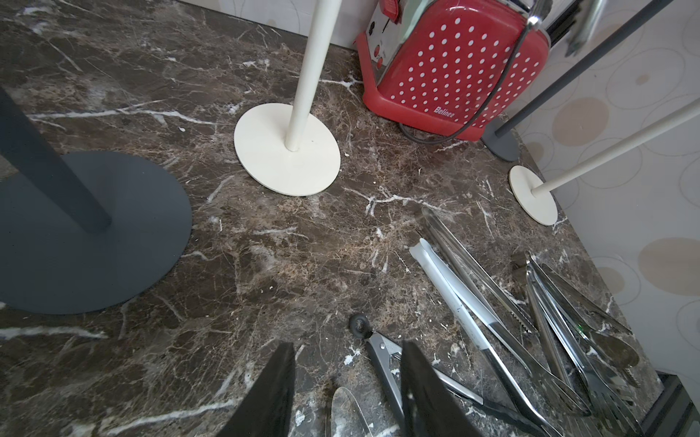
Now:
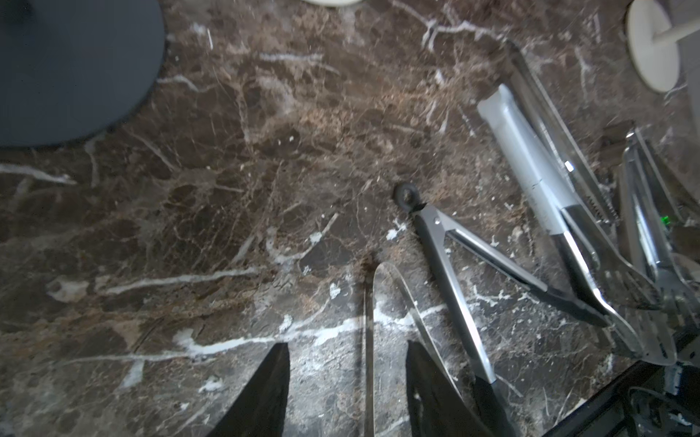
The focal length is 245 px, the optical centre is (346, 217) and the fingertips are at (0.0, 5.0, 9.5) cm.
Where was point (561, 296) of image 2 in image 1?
[498, 409]
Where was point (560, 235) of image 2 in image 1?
[487, 350]
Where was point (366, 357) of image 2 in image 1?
out of view
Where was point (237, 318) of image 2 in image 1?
out of view
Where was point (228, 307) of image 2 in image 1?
out of view
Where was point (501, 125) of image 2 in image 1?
[426, 265]
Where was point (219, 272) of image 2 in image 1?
[204, 406]
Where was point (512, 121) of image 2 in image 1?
[433, 262]
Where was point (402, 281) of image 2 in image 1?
[357, 406]
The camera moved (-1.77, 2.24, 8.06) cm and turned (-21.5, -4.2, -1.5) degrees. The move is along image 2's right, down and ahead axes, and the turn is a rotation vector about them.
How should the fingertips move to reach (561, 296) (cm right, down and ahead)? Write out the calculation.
In image 1: (498, 409)
Lens distortion: small
Corrected for the turn = (498, 409) rotated by (21.5, 4.2, 1.5) degrees = (489, 298)
Parallax in x = 489 - 561 = -72 px
Pixels from centre = 489 - 346 = 143 px
Depth = (focal length * move right - pixels from centre * move ahead) / parallax = (245 * (-1.77) - 143 * 8.06) / (-72) = (-433.65 - 1152.58) / (-72) = -1586.23 / (-72) = 22.0 cm
Right of the camera ~ 19.4 cm
Down from the camera ~ 6.6 cm
From the fingertips = (right, down, depth) - fingertips = (19.4, 6.6, 22.0) - (0.0, 5.0, 9.5) = (19.4, 1.6, 12.5) cm
Between the fingers? no
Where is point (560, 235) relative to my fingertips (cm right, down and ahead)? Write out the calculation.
In image 1: (487, 350)
Lens distortion: small
Corrected for the turn = (487, 350) rotated by (21.5, 4.2, 1.5) degrees = (491, 254)
Parallax in x = 491 - 560 = -69 px
Pixels from centre = 491 - 346 = 145 px
Depth = (focal length * move right - pixels from centre * move ahead) / parallax = (245 * (-1.77) - 145 * 8.06) / (-69) = (-433.65 - 1168.7) / (-69) = -1602.35 / (-69) = 23.2 cm
Right of the camera = (x - centre x) * depth / focal length = (560 - 346) * 23.2 / 245 = 20.3 cm
Down from the camera = (y - centre y) * depth / focal length = (235 - 217) * 23.2 / 245 = 1.7 cm
From the fingertips = (right, down, depth) - fingertips = (20.3, 1.7, 23.2) - (0.0, 5.0, 9.5) = (20.3, -3.3, 13.7) cm
Between the fingers? no
